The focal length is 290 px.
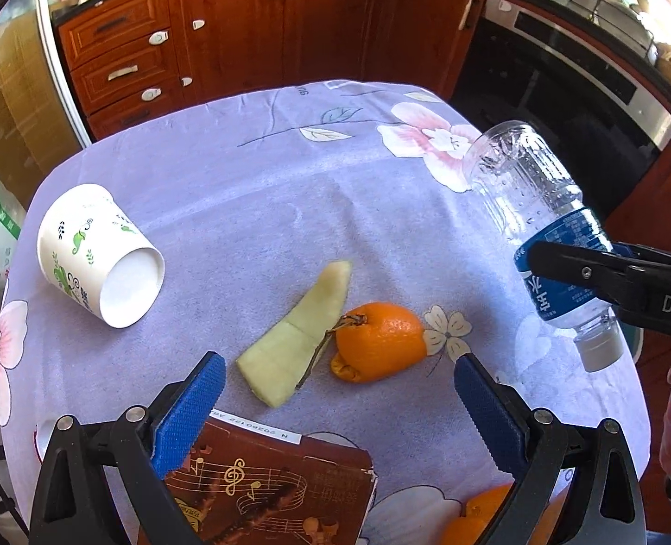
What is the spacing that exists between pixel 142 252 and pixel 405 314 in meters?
0.150

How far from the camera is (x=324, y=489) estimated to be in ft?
0.320

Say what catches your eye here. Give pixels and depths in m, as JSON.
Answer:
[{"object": "brown music-note carton", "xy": [272, 500], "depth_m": 0.092}, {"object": "paper cup", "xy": [101, 254], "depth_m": 0.110}, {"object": "table", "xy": [263, 184], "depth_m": 0.213}]

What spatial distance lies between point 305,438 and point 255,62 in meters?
1.199

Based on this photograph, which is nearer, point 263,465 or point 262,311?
point 263,465

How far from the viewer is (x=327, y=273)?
0.156 m

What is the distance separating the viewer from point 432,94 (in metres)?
0.348

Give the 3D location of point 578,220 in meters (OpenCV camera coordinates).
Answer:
(0.126, -0.028, 0.106)

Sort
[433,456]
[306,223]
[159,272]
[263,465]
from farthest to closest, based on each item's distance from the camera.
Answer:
[306,223], [159,272], [433,456], [263,465]

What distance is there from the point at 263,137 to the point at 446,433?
28.1 cm

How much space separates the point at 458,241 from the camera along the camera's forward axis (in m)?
0.203

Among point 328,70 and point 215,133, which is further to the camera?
point 328,70

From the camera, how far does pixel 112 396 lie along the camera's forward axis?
12.1cm

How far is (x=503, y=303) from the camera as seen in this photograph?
0.586ft

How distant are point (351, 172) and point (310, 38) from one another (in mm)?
1051

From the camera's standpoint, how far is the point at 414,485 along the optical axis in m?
0.117

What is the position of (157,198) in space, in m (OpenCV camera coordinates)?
(-0.149, -0.062, 0.199)

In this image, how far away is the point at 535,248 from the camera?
12.0cm
